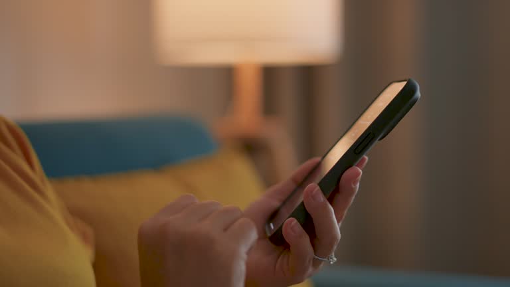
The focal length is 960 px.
The object referred to as the black phone case is roughly 6 inches long.
As the crow flies, the phone screen at column 335, row 154 to the smartphone at column 346, row 153 is 2 inches.
The longest visible dimension of the smartphone is 6 inches.
Measured along its longest side, the phone screen is about 6 inches.
